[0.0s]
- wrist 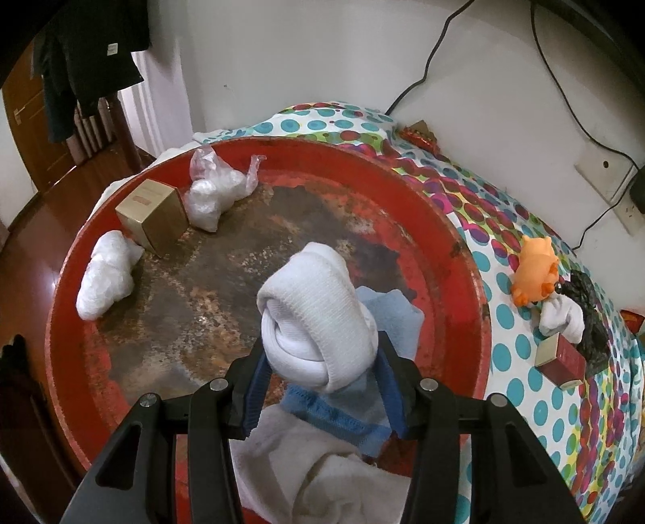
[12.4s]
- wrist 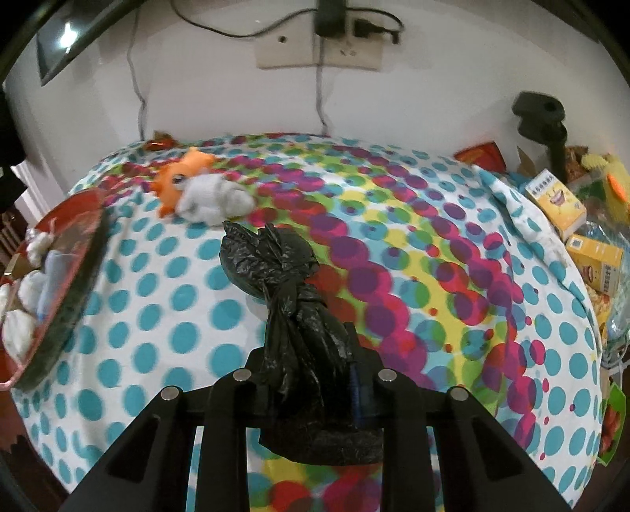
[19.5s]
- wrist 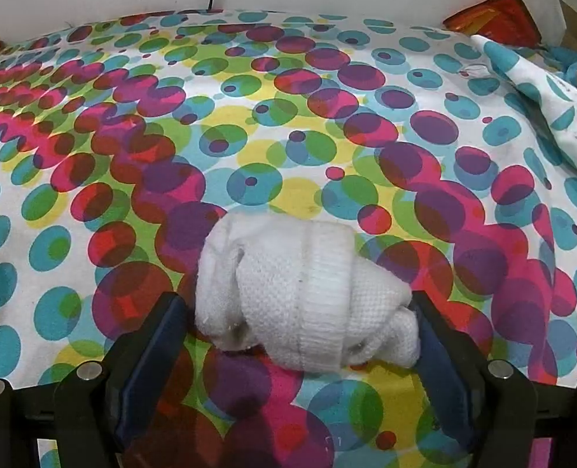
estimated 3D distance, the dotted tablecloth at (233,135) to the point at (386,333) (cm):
12.5
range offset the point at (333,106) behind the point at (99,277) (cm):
5.5
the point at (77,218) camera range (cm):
15.0
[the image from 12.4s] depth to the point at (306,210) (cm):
22.6
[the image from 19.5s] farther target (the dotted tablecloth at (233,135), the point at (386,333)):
dotted tablecloth at (233,135)
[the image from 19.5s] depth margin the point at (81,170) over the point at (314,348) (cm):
7.1
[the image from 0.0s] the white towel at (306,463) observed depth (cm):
6.9
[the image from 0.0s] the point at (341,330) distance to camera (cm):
8.6
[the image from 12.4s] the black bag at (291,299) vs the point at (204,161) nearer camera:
black bag at (291,299)
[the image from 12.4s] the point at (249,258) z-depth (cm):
13.2
